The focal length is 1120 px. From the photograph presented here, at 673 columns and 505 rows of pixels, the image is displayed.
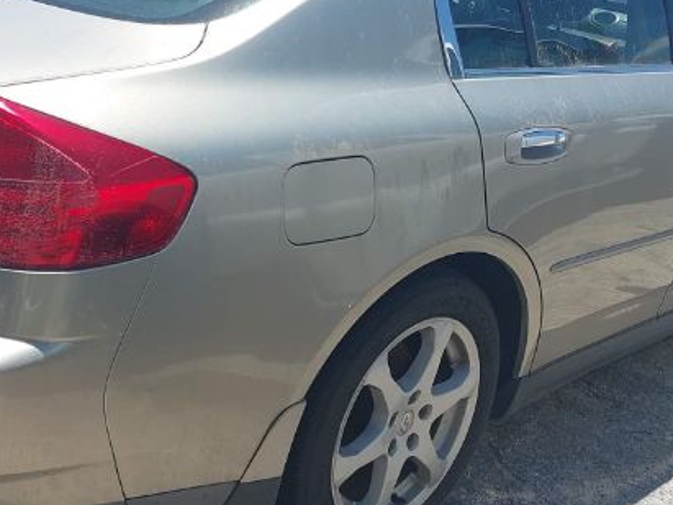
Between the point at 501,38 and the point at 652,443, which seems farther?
the point at 652,443

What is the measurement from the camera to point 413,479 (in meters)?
2.86

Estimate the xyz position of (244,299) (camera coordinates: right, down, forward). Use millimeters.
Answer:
(-175, 89, 2127)

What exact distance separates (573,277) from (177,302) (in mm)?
1378

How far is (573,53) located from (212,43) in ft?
3.94

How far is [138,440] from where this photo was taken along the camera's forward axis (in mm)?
2106

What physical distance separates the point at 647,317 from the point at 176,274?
198 centimetres

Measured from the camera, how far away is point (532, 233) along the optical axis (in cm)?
280

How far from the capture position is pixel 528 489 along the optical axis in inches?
127

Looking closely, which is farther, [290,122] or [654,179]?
[654,179]

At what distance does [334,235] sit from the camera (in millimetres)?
2260

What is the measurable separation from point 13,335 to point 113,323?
0.17 meters

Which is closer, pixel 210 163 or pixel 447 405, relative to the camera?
pixel 210 163

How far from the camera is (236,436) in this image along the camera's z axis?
2.27 meters

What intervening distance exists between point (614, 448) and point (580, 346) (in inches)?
17.6

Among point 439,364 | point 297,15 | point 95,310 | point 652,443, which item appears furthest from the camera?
point 652,443

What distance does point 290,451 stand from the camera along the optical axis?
96.4 inches

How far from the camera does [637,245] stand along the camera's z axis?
324 cm

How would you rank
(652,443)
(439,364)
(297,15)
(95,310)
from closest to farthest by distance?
(95,310)
(297,15)
(439,364)
(652,443)

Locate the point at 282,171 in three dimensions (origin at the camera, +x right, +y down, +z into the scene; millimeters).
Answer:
(-105, -158, 2162)

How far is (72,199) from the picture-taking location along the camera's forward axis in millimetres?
1920

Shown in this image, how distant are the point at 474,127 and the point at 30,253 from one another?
3.68 feet

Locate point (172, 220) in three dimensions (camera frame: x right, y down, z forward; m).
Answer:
(-0.30, -0.06, 2.01)
